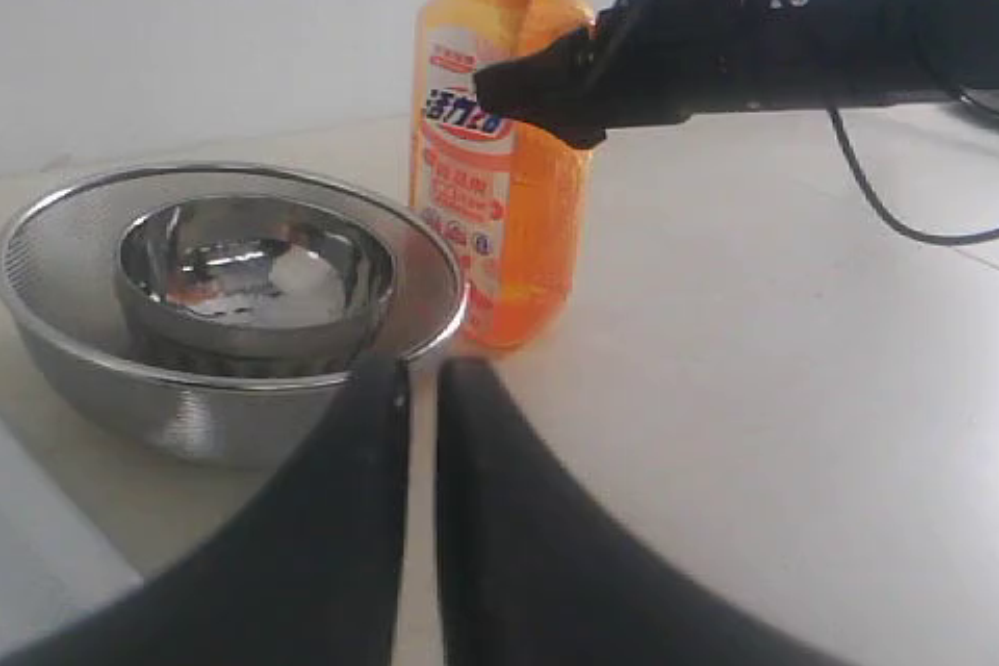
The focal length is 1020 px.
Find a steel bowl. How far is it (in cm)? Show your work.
Pixel: (246, 286)
Edge pixels: (117, 286), (392, 286)
Size in the image = 392 - 117 = 275 px
Physical size ≈ 13.2 cm
Distance = focal length * physical size / size in the image = 1020 * 13.2 / 275 = 49.0 cm
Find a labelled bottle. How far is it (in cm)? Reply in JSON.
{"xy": [496, 186], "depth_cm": 55.3}
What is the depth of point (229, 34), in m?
0.77
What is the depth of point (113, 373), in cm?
39.9
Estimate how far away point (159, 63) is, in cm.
74.2
